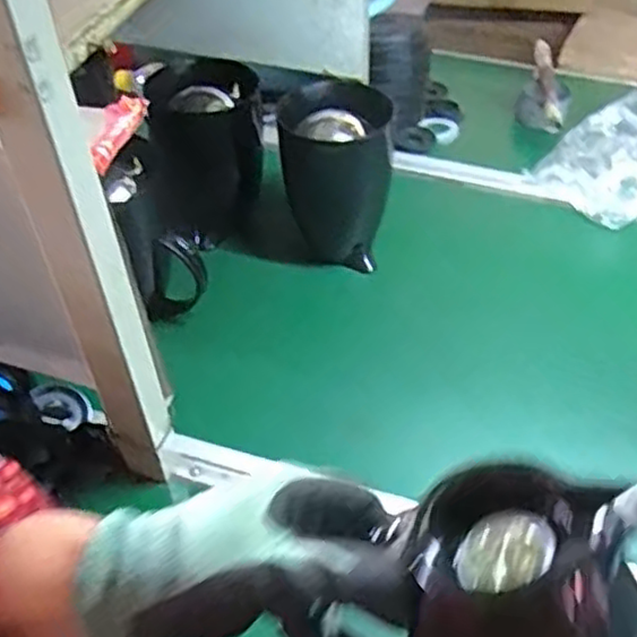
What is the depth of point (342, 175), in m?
0.800
